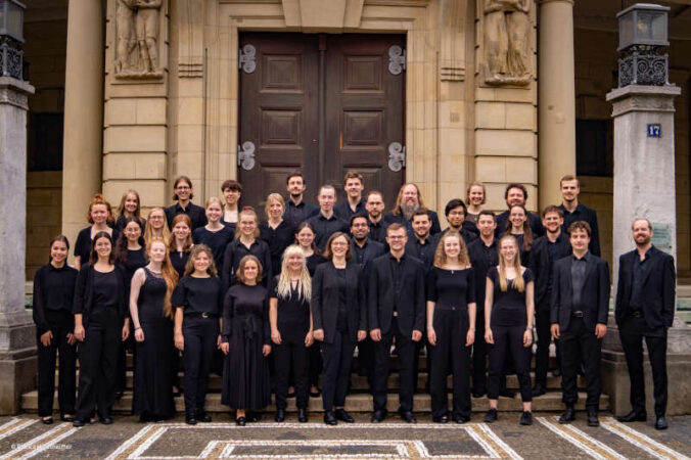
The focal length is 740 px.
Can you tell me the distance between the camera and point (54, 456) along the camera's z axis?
6.26m

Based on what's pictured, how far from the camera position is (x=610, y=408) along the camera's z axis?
8.02 metres

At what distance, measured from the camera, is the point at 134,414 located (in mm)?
7617

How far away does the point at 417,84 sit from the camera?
11.5 metres

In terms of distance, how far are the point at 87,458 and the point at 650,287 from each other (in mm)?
5587

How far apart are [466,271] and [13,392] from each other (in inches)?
194

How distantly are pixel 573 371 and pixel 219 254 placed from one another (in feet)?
13.0

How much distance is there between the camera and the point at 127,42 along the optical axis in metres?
11.0

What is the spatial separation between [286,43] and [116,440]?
6.96m

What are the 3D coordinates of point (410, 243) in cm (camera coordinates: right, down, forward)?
(71, 15, 803)

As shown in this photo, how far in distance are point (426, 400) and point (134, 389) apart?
303 centimetres

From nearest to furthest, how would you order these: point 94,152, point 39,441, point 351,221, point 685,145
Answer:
point 39,441 → point 351,221 → point 94,152 → point 685,145

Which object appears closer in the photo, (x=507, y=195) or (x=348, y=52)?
(x=507, y=195)

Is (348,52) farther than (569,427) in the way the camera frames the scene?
Yes

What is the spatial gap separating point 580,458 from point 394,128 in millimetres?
6603

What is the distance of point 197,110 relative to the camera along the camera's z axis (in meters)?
11.2

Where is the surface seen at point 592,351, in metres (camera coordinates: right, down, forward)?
(2.50, 1.23, 7.49)

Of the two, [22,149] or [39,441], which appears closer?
[39,441]

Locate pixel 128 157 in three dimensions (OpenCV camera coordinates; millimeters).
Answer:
(-3271, -1085, 11133)

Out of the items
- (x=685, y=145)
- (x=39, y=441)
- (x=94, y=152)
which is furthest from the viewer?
(x=685, y=145)

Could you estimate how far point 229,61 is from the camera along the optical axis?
37.3ft

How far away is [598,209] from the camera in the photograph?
15344 mm

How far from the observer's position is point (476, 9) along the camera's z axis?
1133 cm
